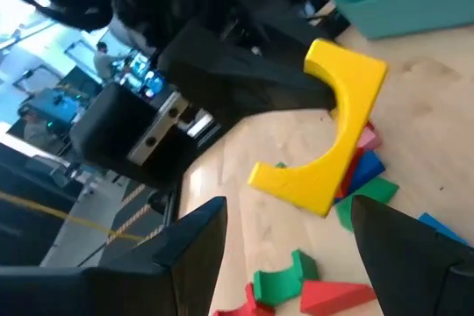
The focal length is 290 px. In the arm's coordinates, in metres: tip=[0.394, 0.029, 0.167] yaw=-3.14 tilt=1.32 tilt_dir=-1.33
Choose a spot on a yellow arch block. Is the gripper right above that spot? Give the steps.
Yellow arch block: pixel (304, 184)
Going straight down, the gripper lands at: (292, 210)
Error right in the picture ≈ 0.012 m
Error up in the picture ≈ -0.001 m
Picture right, in the arm's axes = (cos(yaw), sin(yaw)) = (cos(-3.14), sin(-3.14)) = (-1.000, -0.002)
Picture up, in the arm's axes = (-sin(yaw), cos(yaw)) = (0.002, -1.000)
Move = error right × picture right + error up × picture up = 0.012 × (-1.000, -0.002) + (-0.001) × (0.002, -1.000) = (-0.012, 0.001) m
Target = tip + move = (0.394, 0.029) + (-0.012, 0.001) = (0.382, 0.030) m
Length of the move = √((-0.012)² + 0.001²) = 0.012 m
Lined up (within 0.02 m)? 0.012 < 0.02, so yes
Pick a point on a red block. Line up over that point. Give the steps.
Red block: pixel (329, 298)
Going straight down, the gripper lands at: (292, 210)
Error right in the picture ≈ -0.070 m, after correcting for the viewing angle (in raw pixels, the point is right of the landing spot)
Error up in the picture ≈ 0.034 m, after correcting for the viewing angle (in raw pixels, the point is below the landing spot)
Picture right, in the arm's axes = (cos(yaw), sin(yaw)) = (cos(-3.14), sin(-3.14)) = (-1.000, -0.002)
Picture up, in the arm's axes = (-sin(yaw), cos(yaw)) = (0.002, -1.000)
Move = error right × picture right + error up × picture up = -0.070 × (-1.000, -0.002) + 0.034 × (0.002, -1.000) = (0.070, -0.034) m
Target = tip + move = (0.394, 0.029) + (0.070, -0.034) = (0.464, -0.005) m
Length of the move = √(0.070² + (-0.034)²) = 0.078 m
Lined up already (within 0.02 m)? 0.078 ≥ 0.02, so no
